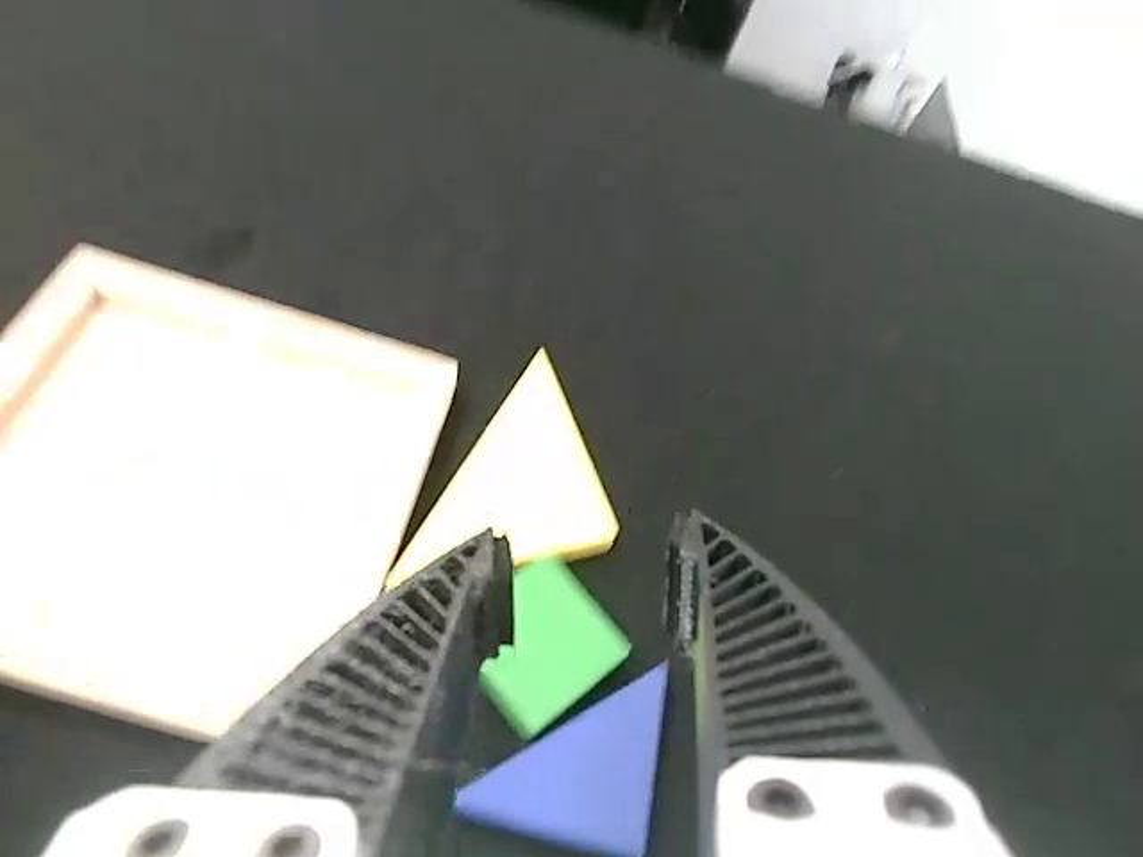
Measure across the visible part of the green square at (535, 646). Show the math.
True size ≈ 3.9 cm
Opposite edges: (484, 690), (592, 597)
Apparent size = √((592 - 484)² + (690 - 597)²) = 143 px
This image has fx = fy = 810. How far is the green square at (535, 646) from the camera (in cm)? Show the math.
Depth = focal length · true size / apparent size = 810 · 3.9 / 143 = 22.1 cm
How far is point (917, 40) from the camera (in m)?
1.408
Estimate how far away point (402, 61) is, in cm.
34.9
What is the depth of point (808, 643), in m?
0.096
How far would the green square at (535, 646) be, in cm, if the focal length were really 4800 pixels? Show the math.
Depth = focal length · true size / apparent size = 4800 · 3.9 / 143 = 130.9 cm
